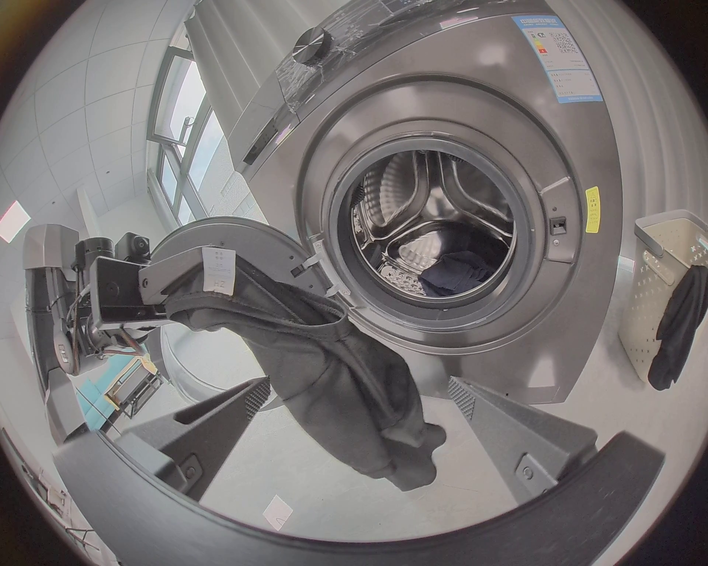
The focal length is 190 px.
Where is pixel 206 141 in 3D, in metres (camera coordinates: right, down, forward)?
(-1.530, -1.459, 1.368)

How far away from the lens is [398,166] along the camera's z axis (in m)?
0.475

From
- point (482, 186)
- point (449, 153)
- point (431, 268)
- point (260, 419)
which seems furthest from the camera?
point (260, 419)

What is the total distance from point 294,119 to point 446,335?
45.1 cm

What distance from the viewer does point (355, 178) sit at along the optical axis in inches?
9.98

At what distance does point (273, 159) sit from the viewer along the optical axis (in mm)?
291

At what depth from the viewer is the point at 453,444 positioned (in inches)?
13.97

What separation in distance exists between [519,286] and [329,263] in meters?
0.333

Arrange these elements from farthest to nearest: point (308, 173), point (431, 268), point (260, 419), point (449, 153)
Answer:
point (260, 419) → point (431, 268) → point (308, 173) → point (449, 153)

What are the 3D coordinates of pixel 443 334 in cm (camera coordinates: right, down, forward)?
(17.0, 9.9, 33.9)

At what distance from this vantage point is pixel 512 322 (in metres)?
0.252

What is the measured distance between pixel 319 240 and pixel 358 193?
0.116m

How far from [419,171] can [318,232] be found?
12.59 inches

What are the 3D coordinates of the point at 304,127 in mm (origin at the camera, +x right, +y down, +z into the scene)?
(-75, -232, 231)

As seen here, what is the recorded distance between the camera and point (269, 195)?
0.347 m

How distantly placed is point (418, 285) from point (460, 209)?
0.819 feet

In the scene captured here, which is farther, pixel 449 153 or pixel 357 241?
pixel 357 241

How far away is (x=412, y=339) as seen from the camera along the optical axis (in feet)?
1.288

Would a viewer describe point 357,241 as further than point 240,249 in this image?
Yes

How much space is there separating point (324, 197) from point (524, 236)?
300 millimetres

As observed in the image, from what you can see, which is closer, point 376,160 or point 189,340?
point 376,160

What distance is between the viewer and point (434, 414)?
0.450 meters

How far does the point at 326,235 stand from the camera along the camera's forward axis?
0.346 metres
